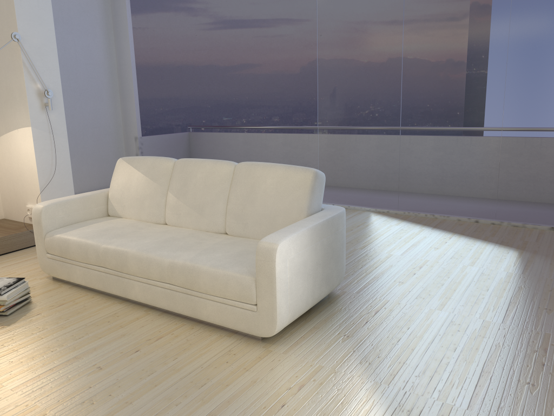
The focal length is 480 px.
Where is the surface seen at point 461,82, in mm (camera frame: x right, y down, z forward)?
(1811, -1228, 4704)

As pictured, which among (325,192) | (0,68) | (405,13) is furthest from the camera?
(325,192)

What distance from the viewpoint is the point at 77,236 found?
333cm

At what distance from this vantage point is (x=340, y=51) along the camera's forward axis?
532 centimetres

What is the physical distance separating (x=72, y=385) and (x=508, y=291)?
8.63ft

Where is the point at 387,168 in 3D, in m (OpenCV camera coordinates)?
(1.22, -0.43, 5.29)

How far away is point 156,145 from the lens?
7.65 meters

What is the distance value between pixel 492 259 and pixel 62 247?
322cm

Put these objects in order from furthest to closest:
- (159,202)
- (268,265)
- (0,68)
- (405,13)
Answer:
(405,13), (0,68), (159,202), (268,265)

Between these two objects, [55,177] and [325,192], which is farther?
[325,192]

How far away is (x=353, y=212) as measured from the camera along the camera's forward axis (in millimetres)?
5458

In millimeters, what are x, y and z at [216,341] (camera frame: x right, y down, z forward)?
(-325, 718, 2583)

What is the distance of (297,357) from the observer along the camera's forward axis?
7.88 feet

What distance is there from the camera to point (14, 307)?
3.04 m

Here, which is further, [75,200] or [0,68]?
[0,68]

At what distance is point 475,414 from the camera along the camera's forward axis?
76.1 inches

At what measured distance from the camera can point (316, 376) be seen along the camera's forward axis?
87.7 inches

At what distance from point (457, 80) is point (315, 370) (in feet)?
11.6

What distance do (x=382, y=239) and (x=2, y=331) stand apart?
3.04 meters

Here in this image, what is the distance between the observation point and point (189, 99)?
10.6m

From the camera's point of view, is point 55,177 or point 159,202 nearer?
point 159,202

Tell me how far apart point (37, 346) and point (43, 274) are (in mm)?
1243

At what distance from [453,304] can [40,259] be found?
9.60 feet
